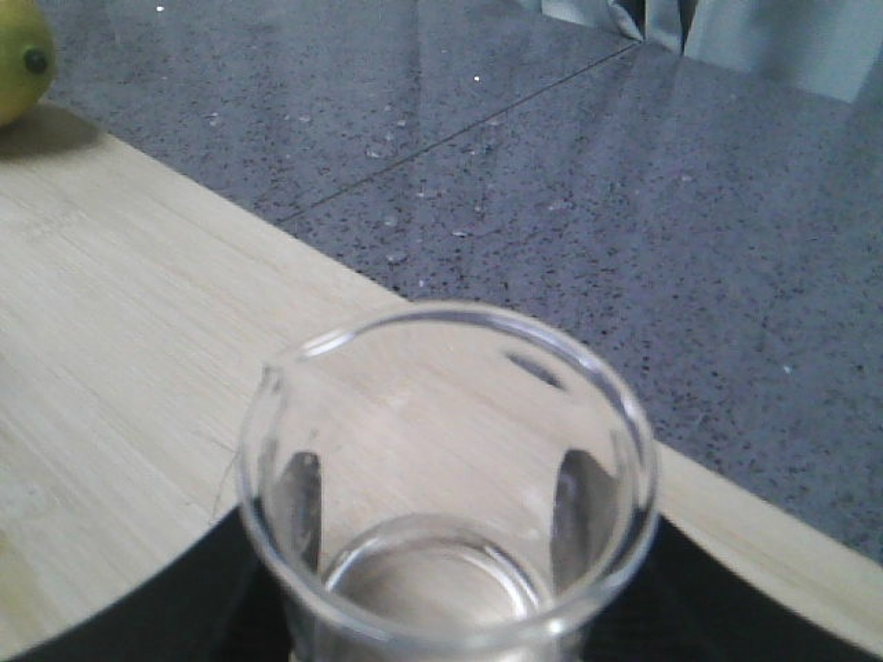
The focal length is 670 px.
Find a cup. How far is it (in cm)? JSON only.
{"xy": [446, 469], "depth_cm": 12.3}
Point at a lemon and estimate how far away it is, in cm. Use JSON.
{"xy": [25, 37], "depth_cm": 22.5}
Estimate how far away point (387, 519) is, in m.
0.125
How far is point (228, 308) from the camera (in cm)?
18.8
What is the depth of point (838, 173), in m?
0.318
